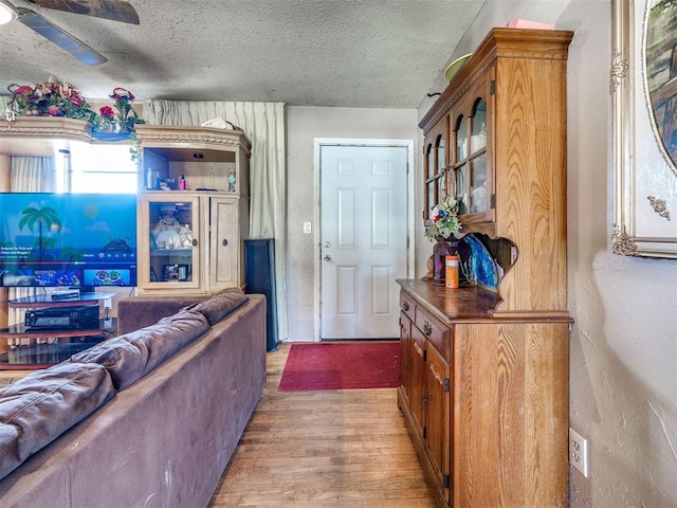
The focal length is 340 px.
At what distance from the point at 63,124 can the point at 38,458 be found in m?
3.13

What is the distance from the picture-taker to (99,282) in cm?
297

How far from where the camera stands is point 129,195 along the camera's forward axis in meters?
2.98

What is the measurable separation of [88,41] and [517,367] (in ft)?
10.6

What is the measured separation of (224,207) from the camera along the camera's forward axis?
303 centimetres

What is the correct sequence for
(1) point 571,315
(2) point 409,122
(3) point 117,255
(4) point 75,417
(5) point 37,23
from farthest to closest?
(2) point 409,122 > (3) point 117,255 > (5) point 37,23 > (1) point 571,315 > (4) point 75,417

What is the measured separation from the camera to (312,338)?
353cm

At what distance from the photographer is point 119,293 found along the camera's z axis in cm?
325

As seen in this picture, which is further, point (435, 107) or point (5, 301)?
point (5, 301)

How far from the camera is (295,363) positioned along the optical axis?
2.93 m

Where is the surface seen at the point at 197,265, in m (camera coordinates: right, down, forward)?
(-1.25, 0.10, 2.98)

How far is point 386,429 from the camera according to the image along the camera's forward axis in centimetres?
196

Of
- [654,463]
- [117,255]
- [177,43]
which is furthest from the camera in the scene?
[117,255]

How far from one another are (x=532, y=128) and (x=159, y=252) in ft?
9.68

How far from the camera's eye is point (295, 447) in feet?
5.87

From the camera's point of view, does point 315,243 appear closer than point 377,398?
No

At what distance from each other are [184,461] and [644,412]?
4.53 feet

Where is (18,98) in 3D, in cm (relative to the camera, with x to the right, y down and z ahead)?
(-257, -124, 270)

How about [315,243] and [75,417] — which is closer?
[75,417]

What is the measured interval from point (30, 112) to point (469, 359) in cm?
369

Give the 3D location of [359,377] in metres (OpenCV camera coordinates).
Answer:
(0.16, 0.97, 2.66)

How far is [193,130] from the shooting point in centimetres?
292

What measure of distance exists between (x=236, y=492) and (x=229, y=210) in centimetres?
219
